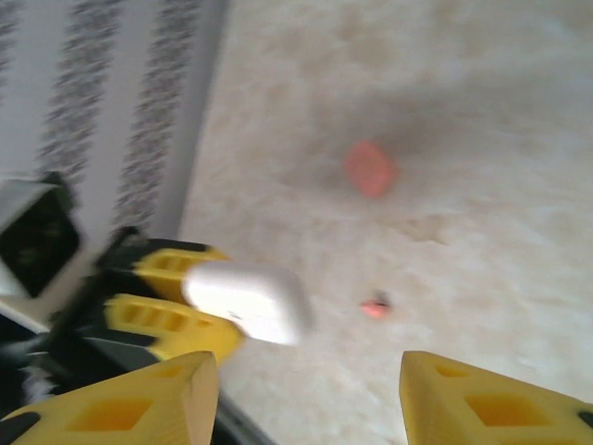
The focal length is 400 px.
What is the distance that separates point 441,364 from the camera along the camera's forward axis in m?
0.08

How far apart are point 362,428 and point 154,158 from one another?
2.001ft

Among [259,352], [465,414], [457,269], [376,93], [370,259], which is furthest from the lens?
[259,352]

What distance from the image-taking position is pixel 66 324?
7.67 inches

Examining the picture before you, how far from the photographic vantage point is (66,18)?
2.150 ft

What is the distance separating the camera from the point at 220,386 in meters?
0.57

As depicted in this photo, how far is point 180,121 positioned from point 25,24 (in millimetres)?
279

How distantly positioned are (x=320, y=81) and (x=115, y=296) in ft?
1.30

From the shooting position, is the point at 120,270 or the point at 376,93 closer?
the point at 120,270

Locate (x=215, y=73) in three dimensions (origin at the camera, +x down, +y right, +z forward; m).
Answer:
(-0.280, -0.154, 0.755)

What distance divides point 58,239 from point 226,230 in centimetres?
43.9

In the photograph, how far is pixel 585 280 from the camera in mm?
260

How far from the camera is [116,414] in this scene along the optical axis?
7.3 centimetres

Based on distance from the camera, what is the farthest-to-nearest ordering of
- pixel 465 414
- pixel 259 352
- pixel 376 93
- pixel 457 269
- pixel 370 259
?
pixel 259 352, pixel 376 93, pixel 370 259, pixel 457 269, pixel 465 414

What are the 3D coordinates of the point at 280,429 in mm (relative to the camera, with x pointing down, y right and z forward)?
(239, -19, 464)

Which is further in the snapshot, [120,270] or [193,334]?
[120,270]

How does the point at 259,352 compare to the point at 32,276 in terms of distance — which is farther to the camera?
the point at 259,352

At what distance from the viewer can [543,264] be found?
281 millimetres

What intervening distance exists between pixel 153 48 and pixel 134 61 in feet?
0.15

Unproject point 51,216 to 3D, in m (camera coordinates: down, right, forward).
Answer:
(-0.003, -0.113, 0.185)

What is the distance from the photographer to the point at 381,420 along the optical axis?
363 millimetres

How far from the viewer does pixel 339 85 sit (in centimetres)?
48.2

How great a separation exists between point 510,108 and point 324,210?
0.22 meters
